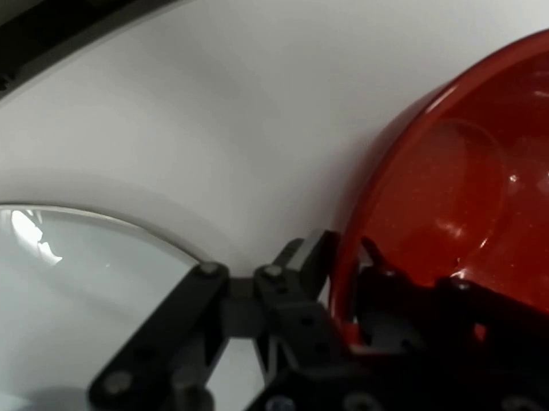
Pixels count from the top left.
Which is farther away in this picture, the spot at [106, 359] or the spot at [306, 354]? Tell me briefly. The spot at [106, 359] is the more distant one.
Which is farther away in this picture, the spot at [465, 159] or the spot at [193, 28]? Tell me briefly. The spot at [465, 159] is the more distant one.
Which is farther away in this picture, the spot at [2, 229] or the spot at [275, 357]? Tell me briefly. The spot at [2, 229] is the more distant one.
How far apart are the spot at [64, 232] and the spot at [306, 354] in real space, point to point? Round it. Tell me briefly. Roughly 14cm in a straight line.
What is the depth value of the spot at [64, 232]? Round it. Tell me briefly. Around 19cm.
What is the distance between the spot at [2, 229] and the spot at [275, 357], measured point to point? Round it. Tell me briefly. Around 15cm.
